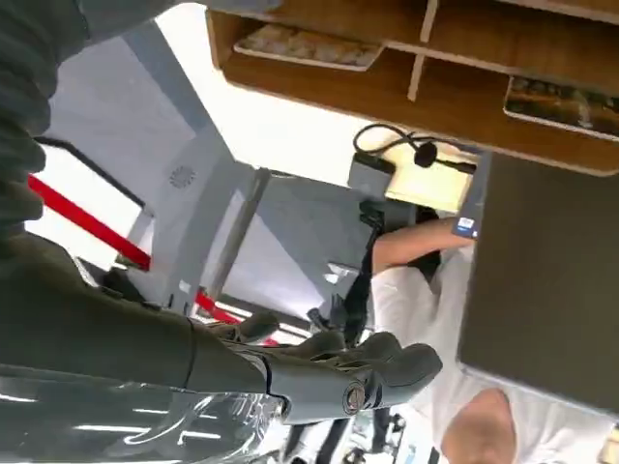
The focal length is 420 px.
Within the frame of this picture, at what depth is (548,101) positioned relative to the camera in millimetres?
153

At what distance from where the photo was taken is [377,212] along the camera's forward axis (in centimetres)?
236.8

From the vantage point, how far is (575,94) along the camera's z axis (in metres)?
0.160

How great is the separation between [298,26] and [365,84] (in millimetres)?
44

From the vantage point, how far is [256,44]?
178mm

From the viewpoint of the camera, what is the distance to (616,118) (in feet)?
0.477

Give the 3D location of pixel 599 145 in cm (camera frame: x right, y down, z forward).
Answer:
(13.0, -3.9, 18.1)

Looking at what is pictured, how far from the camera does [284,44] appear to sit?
0.178 metres

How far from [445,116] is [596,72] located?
62mm

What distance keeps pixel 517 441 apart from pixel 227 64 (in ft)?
2.595

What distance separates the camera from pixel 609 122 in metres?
0.142

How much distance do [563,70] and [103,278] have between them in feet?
4.437

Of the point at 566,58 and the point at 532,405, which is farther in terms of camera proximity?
the point at 532,405

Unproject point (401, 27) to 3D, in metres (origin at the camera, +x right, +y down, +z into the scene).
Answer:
(0.040, -0.089, 0.180)

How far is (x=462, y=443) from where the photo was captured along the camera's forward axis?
74.1 cm

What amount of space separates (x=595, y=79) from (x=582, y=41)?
2.3 cm

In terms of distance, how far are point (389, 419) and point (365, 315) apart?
8.704 ft

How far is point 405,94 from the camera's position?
206mm

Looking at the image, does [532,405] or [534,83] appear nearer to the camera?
[534,83]

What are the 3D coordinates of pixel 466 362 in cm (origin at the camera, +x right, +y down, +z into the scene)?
(7.1, 5.9, 18.5)

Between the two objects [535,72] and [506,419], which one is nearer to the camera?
[535,72]
